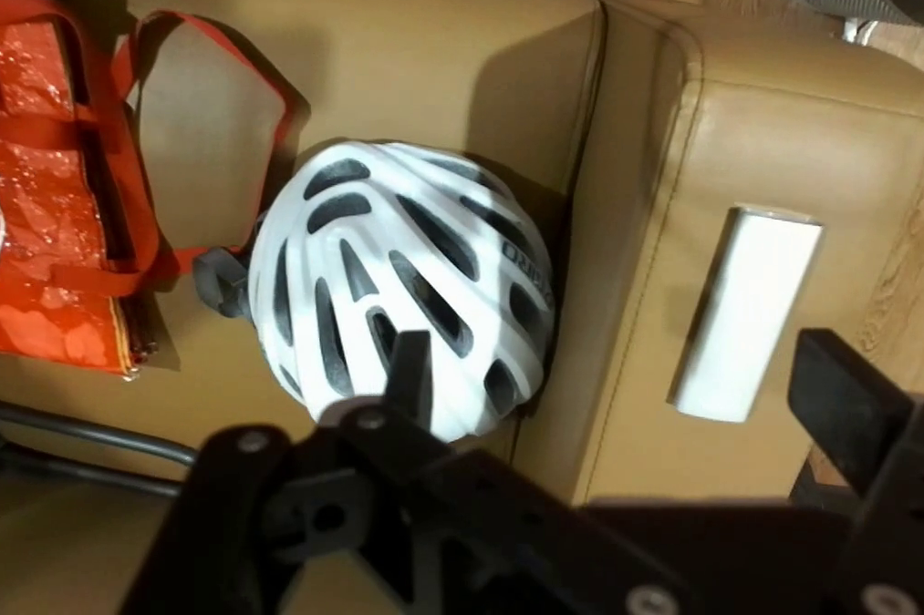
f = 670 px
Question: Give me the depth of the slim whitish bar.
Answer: Around 27.0 centimetres.

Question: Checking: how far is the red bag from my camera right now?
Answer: Around 47.7 centimetres.

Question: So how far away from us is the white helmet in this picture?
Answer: Around 40.6 centimetres.

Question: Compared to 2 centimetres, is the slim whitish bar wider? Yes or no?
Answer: Yes.

